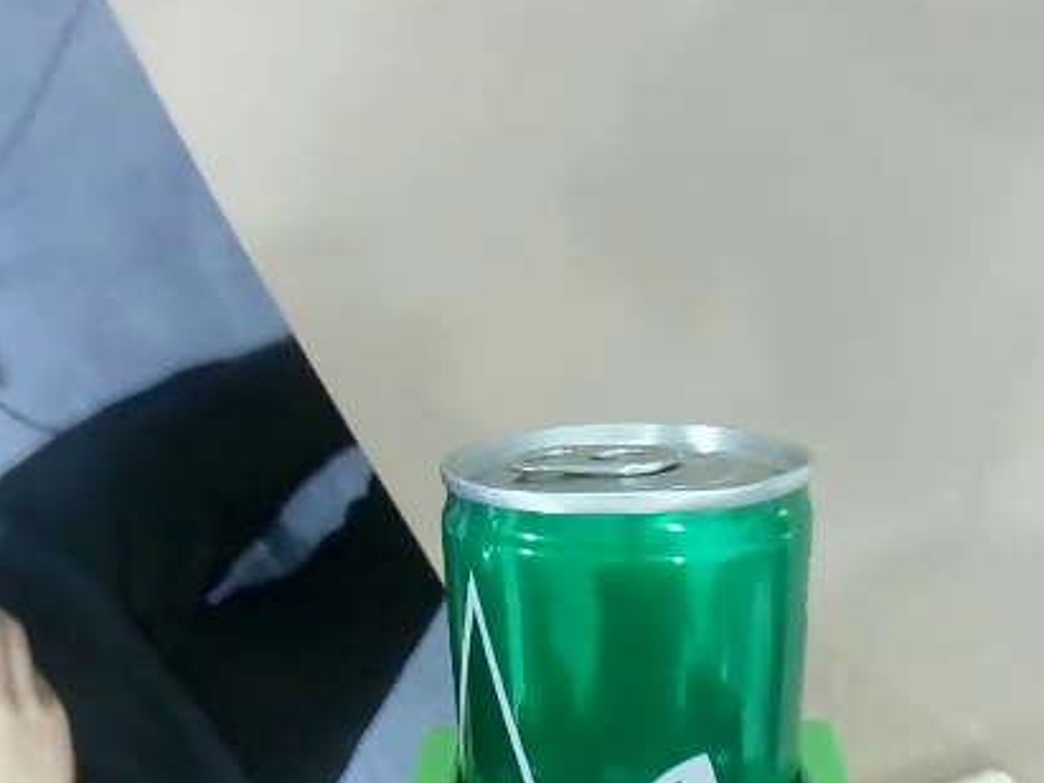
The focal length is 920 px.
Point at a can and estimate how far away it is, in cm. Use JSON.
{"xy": [628, 563], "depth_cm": 10.5}
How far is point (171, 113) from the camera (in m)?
0.436
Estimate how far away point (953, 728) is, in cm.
45.4
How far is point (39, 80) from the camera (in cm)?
138.9
